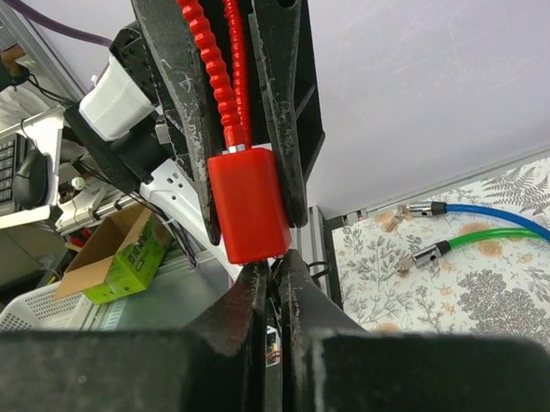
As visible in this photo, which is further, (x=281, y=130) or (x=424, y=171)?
(x=424, y=171)

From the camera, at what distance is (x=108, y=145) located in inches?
19.02

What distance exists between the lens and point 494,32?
2.137ft

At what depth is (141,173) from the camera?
1.631 ft

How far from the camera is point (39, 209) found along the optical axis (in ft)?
2.14

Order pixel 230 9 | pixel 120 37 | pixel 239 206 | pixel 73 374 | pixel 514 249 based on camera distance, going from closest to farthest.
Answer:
pixel 73 374 < pixel 239 206 < pixel 230 9 < pixel 120 37 < pixel 514 249

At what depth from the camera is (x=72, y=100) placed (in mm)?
722

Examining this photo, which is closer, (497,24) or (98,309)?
(497,24)

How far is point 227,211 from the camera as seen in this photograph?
0.371 feet

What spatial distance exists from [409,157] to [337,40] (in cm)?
27.1

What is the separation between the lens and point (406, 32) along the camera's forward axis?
65.7cm

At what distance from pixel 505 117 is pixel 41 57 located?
0.83m

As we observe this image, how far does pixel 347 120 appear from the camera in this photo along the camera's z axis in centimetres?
74.9

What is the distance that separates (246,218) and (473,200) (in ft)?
2.16

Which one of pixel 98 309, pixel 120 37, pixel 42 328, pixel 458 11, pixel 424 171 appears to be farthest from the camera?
pixel 42 328

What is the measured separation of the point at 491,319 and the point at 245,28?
1.648ft

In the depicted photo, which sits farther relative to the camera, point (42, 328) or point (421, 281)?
point (42, 328)

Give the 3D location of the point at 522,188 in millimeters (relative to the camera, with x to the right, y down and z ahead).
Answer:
(404, -28, 649)

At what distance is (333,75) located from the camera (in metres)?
0.70

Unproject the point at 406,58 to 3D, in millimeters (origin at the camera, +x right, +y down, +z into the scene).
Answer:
(224, -251, 681)

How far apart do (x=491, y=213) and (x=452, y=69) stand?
0.850 ft

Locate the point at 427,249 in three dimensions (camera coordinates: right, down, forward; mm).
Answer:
(237, 67, 620)

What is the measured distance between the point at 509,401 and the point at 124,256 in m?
0.88
